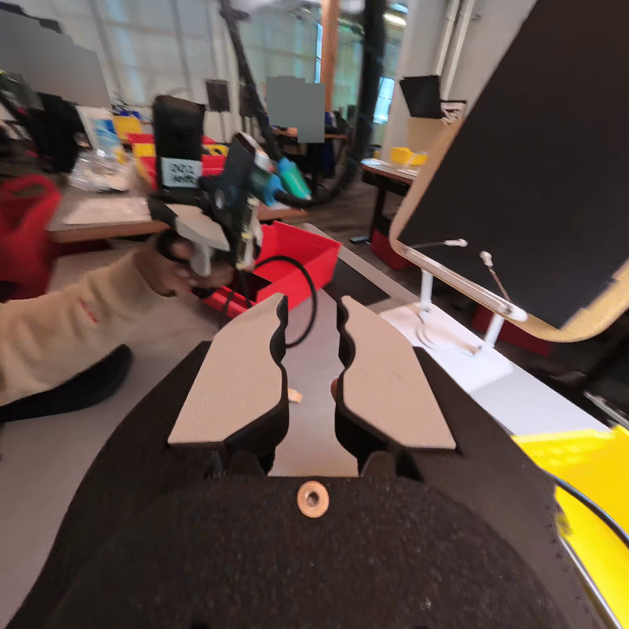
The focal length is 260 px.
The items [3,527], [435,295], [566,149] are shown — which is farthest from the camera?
[435,295]

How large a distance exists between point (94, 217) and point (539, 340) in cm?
210.5

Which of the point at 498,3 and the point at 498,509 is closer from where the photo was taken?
the point at 498,509

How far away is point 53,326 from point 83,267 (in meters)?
0.44

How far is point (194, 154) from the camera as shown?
0.28 metres

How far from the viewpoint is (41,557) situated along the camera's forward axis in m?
0.25

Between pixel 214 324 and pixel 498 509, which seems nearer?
pixel 498 509

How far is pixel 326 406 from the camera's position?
1.314 ft

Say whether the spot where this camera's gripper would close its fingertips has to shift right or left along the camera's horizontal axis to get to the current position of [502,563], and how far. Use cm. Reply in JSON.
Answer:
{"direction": "right", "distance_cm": 3.1}

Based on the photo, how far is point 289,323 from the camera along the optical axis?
1.783 ft

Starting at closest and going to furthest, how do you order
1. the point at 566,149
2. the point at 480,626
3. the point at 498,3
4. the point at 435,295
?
the point at 480,626, the point at 566,149, the point at 435,295, the point at 498,3

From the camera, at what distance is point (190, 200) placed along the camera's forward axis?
0.859 ft

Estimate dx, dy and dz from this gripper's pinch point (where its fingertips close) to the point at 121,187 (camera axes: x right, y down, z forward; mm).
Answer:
(-686, -443, 793)

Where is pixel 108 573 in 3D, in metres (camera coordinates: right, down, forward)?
(-0.031, 0.040, 0.040)

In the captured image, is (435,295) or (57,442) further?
(435,295)

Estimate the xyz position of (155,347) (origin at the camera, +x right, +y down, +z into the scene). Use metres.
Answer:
(-0.283, 0.059, 0.468)

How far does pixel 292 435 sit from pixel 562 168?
48.7 centimetres

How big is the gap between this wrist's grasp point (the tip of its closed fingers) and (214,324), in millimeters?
431

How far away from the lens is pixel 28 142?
11.890 feet

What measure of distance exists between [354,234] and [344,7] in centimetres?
485.3

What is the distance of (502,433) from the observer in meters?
0.07

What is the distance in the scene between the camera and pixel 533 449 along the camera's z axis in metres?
0.28

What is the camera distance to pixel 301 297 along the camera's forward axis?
0.59 meters

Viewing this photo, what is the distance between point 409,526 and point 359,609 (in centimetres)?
1.4

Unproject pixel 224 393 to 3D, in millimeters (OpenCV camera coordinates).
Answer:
(-25, 22, 74)

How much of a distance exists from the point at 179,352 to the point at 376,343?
0.46 meters

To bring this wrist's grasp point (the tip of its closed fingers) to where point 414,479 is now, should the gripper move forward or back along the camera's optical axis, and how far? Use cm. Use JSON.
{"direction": "back", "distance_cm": 8.4}
